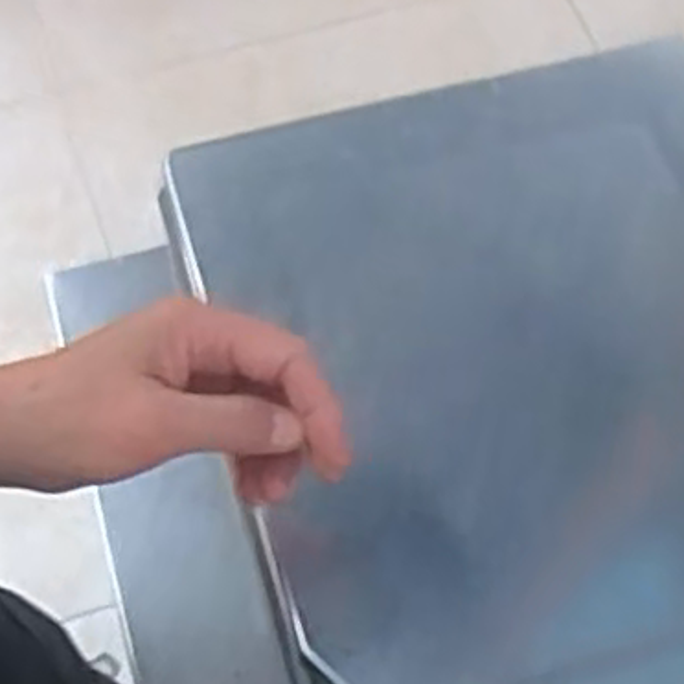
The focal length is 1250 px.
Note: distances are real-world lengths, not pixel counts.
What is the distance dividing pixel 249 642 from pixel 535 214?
269 millimetres

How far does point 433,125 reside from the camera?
0.66 m

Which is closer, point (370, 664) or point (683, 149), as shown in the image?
point (370, 664)

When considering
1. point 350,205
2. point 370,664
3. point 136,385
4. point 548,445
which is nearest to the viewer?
point 136,385

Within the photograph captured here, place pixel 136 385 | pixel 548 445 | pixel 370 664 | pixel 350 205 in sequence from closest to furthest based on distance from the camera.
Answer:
pixel 136 385, pixel 370 664, pixel 548 445, pixel 350 205

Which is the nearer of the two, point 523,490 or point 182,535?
point 523,490

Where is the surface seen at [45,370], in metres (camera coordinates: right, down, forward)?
(-0.105, 0.010, 0.440)

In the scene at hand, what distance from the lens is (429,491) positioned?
56.1 cm

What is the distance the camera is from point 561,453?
57.1 centimetres

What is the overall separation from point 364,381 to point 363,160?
12.5cm

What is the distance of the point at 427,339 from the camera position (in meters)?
0.60

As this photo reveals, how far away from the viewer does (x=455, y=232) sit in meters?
0.62

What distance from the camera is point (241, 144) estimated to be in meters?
0.65

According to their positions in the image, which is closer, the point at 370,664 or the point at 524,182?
the point at 370,664

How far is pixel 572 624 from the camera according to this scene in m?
0.53

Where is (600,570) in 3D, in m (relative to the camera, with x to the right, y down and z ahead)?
(0.111, 0.099, 0.541)

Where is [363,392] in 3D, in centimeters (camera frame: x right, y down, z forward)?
(1.0, 2.4, 58.4)

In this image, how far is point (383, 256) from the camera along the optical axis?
619 mm

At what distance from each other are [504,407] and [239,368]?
17.5 centimetres

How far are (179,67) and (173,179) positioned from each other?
129.8cm

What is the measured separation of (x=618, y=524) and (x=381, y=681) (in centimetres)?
12.7

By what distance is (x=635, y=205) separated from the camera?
0.63m

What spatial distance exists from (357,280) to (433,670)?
0.639ft
